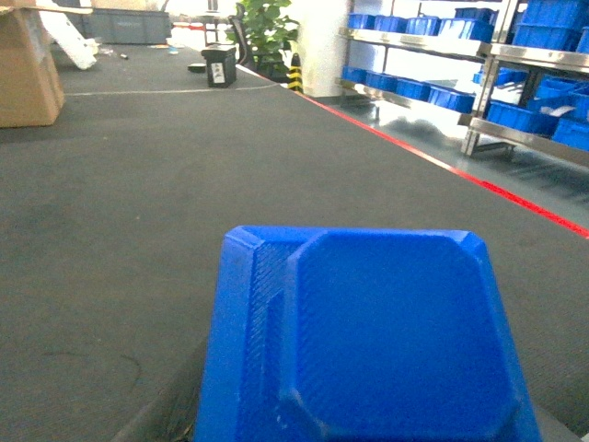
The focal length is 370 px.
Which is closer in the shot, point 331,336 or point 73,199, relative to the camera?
point 331,336

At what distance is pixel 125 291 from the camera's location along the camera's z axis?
409mm

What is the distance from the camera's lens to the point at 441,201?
658mm

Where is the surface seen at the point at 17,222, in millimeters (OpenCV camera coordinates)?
(-406, -11, 522)

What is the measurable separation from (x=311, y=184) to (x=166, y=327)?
0.398 m

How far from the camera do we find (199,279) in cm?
43.4

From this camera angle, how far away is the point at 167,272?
17.42 inches

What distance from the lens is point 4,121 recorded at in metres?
0.856

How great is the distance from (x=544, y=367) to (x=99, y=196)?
64.3 centimetres

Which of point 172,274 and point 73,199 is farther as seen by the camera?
point 73,199

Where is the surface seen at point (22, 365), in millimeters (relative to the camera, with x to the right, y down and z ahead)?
(-245, 117, 320)

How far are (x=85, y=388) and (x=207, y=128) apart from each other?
0.767 meters

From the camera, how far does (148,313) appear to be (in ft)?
1.253

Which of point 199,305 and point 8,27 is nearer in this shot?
point 199,305

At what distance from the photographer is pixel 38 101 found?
865 millimetres

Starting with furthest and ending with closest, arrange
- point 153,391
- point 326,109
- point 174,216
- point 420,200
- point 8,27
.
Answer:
point 326,109 → point 8,27 → point 420,200 → point 174,216 → point 153,391

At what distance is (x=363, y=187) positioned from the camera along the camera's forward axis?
0.690 metres

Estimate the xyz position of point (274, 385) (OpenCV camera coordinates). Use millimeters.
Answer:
(-5, 26, 61)

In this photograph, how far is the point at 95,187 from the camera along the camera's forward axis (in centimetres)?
62.9

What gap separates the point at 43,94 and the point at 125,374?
2.756ft

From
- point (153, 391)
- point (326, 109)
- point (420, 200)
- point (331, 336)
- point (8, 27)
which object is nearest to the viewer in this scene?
point (331, 336)

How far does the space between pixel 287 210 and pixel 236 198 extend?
92 mm

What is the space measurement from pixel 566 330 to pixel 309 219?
0.346 metres
